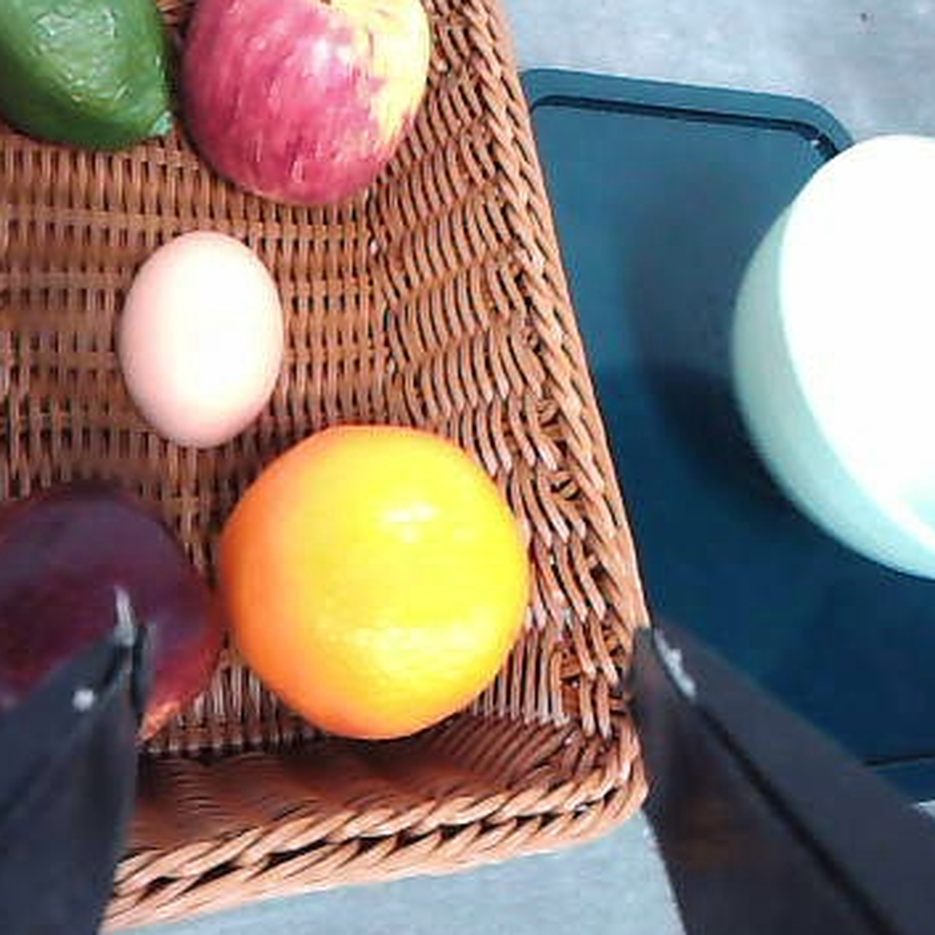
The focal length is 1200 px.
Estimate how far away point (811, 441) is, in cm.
34.2
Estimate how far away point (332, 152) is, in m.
0.342
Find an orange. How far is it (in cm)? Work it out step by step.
Location: (372, 557)
Endpoints: (268, 684), (484, 469)
Span in the image = √((484 − 268)² + (684 − 469)²) = 305 px
Physical span ≈ 7.4 cm
Depth = focal length × physical span ÷ span in the image = 1200 × 7.4 ÷ 305 = 29.1 cm
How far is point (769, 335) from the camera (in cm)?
35.5
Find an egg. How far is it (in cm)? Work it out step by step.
Location: (199, 335)
Endpoints: (199, 231), (199, 446)
Span in the image = 446 − 231 = 215 px
Physical span ≈ 5.9 cm
Depth = focal length × physical span ÷ span in the image = 1200 × 5.9 ÷ 215 = 32.9 cm
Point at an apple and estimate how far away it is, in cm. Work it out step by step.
Location: (305, 35)
Endpoints: (193, 14), (409, 122)
Span in the image = √((409 − 193)² + (122 − 14)²) = 241 px
Physical span ≈ 6.7 cm
Depth = focal length × physical span ÷ span in the image = 1200 × 6.7 ÷ 241 = 33.4 cm
